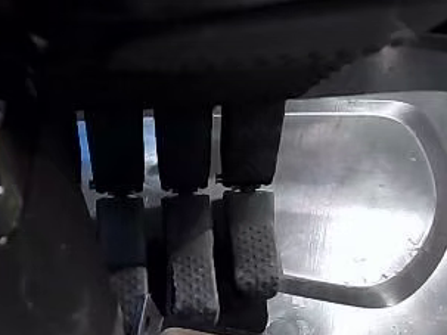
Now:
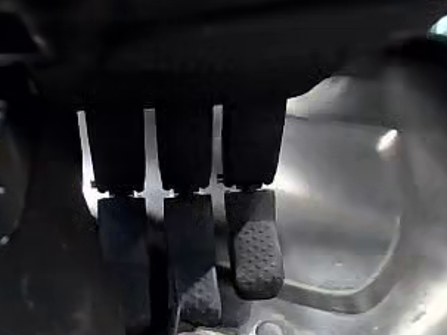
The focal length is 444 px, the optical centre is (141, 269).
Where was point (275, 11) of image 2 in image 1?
on the gripper
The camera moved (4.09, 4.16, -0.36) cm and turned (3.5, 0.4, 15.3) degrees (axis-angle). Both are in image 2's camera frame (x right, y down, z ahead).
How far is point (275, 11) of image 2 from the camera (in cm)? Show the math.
Match in image 1: it moves with the camera, so can't triangulate
Depth ≈ 5.1 cm
